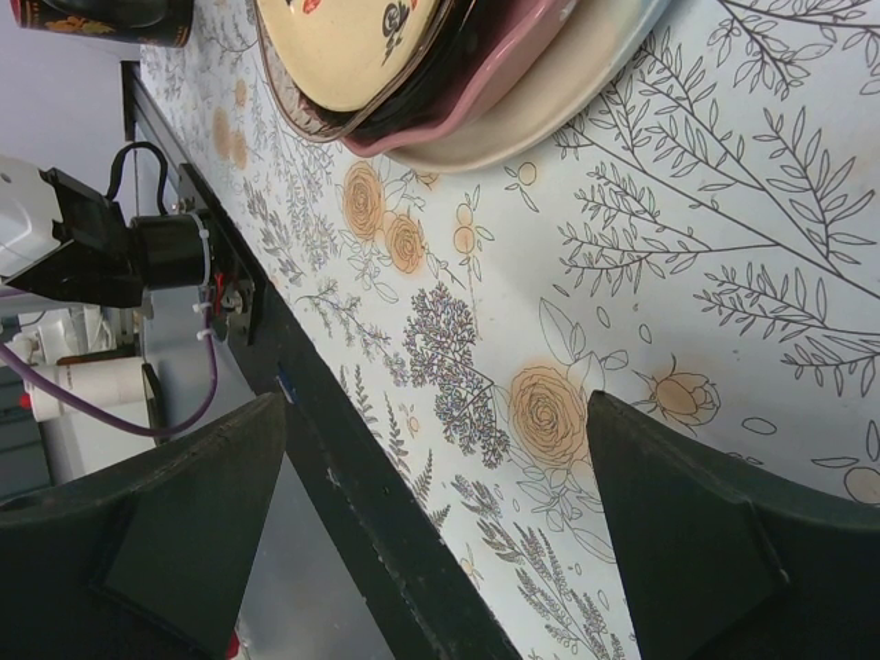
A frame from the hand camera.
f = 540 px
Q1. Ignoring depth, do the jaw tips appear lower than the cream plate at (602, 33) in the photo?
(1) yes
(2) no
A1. (1) yes

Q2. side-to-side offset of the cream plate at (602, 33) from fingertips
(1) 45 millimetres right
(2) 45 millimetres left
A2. (1) 45 millimetres right

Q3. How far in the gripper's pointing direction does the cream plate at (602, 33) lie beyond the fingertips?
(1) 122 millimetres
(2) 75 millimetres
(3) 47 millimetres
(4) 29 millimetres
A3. (2) 75 millimetres

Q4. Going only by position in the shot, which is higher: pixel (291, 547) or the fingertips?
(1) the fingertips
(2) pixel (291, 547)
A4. (1) the fingertips

